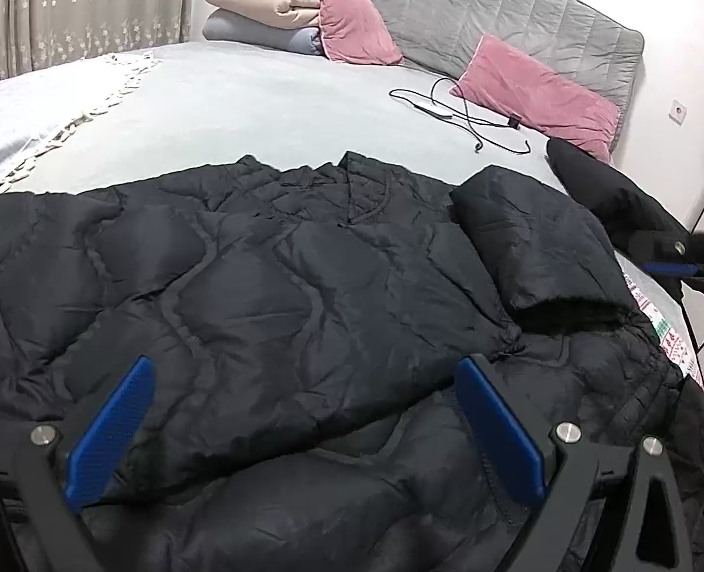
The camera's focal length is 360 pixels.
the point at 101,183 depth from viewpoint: 29 cm
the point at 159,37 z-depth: 144 cm
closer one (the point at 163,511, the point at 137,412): The point at 137,412
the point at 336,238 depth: 24 cm
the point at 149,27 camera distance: 134 cm
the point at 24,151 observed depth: 29 cm
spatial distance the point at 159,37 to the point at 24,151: 179 cm
